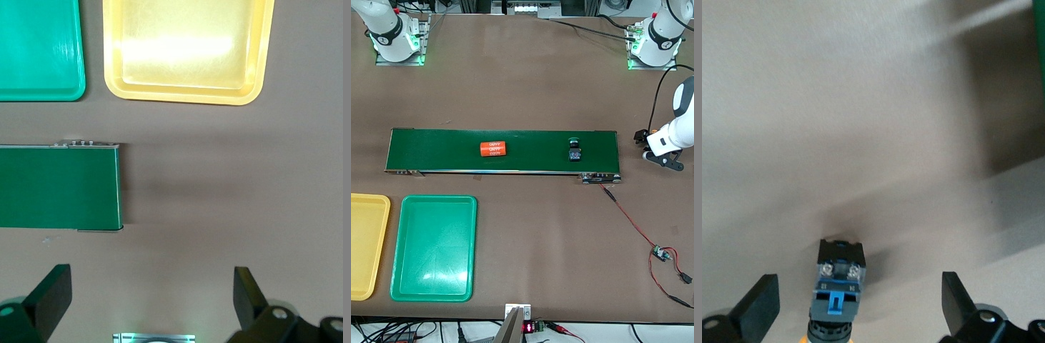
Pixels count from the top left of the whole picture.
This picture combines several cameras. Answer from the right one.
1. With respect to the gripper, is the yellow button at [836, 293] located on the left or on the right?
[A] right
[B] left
[B] left
